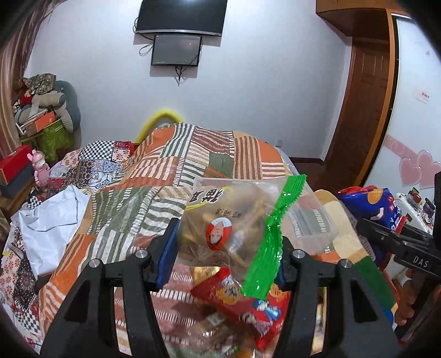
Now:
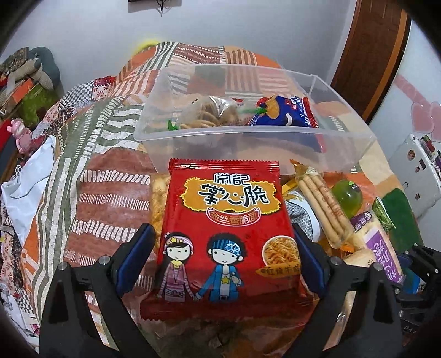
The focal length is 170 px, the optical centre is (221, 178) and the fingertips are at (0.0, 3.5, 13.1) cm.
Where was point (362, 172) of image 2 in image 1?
[334, 250]
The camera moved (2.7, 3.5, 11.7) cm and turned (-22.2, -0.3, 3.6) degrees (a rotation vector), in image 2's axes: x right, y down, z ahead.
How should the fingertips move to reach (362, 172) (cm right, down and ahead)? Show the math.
Same point in image 1: (334, 250)
Lens distortion: too large to triangulate
Estimated depth ≈ 20.4 cm
Right of the camera ≈ 22.9 cm
Down from the camera ≈ -0.9 cm
Offset = (right, down, depth) - fingertips = (22.9, -0.9, 20.4) - (0.0, 3.5, 13.1) = (22.9, -4.4, 7.3) cm
Would closing now pinch that exact spot? no
